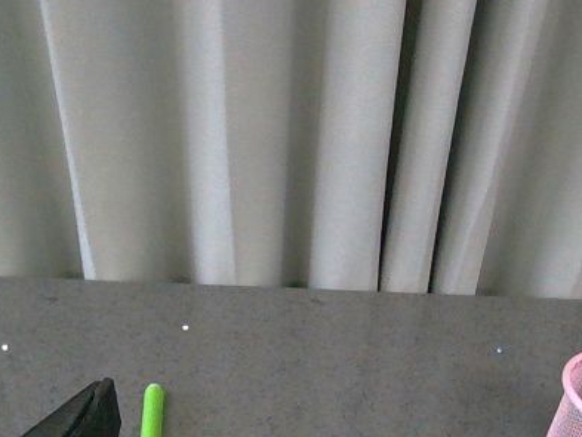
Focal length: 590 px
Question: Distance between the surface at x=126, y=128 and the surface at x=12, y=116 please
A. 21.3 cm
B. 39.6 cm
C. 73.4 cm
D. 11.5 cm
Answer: D.

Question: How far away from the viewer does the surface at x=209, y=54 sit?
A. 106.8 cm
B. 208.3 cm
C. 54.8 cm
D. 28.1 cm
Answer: C.

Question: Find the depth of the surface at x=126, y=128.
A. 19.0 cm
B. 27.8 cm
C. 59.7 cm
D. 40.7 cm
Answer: C.

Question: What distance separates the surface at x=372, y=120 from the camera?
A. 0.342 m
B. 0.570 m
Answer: B.

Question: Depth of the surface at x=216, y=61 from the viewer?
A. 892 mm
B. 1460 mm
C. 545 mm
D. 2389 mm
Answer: C.

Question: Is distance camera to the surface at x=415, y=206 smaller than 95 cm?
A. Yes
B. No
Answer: A.

